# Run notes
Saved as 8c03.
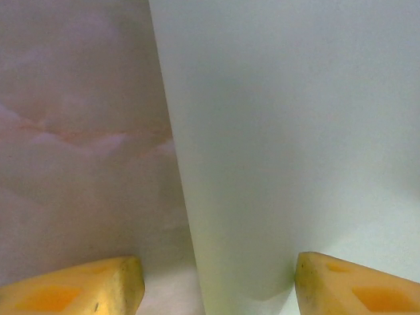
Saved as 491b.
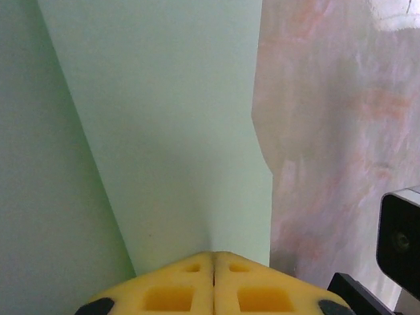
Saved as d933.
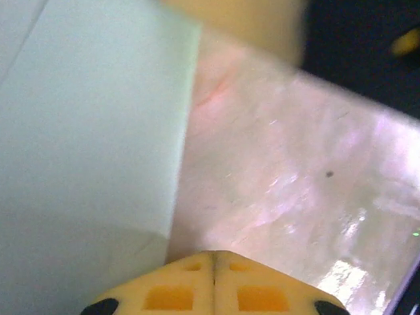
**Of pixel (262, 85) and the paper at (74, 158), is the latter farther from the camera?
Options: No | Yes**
No

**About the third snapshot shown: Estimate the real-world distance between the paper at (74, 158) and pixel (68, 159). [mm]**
1 millimeter.

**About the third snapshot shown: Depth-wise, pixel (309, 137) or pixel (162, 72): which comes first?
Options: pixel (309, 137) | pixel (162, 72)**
pixel (162, 72)

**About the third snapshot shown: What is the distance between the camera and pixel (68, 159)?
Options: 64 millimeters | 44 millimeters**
64 millimeters

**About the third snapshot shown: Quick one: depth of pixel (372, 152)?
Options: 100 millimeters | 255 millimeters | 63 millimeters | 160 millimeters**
160 millimeters

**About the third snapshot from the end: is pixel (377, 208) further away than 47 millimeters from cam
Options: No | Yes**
Yes

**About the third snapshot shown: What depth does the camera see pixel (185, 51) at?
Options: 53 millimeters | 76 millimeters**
76 millimeters

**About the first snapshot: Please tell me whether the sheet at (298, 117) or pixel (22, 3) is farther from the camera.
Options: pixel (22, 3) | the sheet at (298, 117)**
the sheet at (298, 117)

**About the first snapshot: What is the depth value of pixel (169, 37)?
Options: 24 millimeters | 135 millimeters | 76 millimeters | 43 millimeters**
76 millimeters

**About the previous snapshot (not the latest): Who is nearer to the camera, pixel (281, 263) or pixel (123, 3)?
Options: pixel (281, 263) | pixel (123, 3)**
pixel (123, 3)

